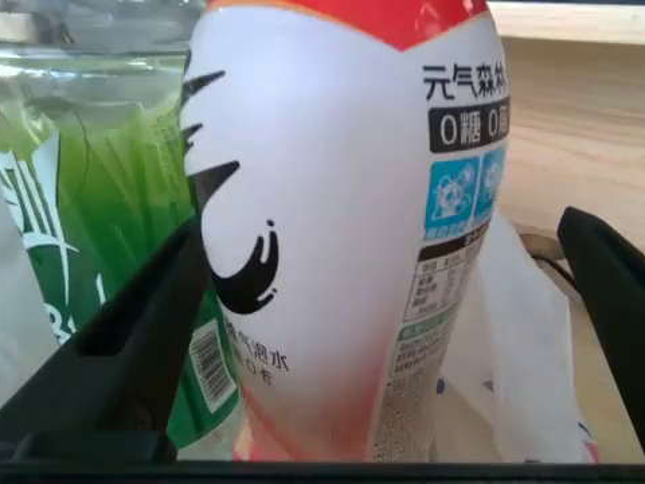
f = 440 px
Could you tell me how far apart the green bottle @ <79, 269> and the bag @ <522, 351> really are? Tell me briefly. Estimated: 14.7 cm.
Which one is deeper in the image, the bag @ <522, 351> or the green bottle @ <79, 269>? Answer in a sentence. The bag, it's more distant.
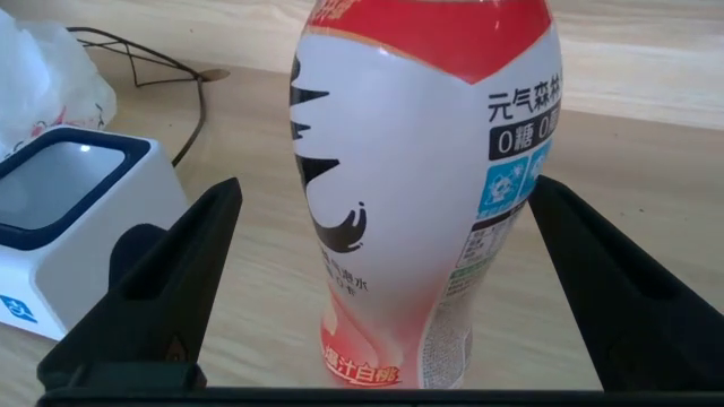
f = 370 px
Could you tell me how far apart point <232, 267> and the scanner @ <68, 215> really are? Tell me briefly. Estimated: 9.2 cm.
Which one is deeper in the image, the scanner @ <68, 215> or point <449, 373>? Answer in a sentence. The scanner @ <68, 215>, it's more distant.
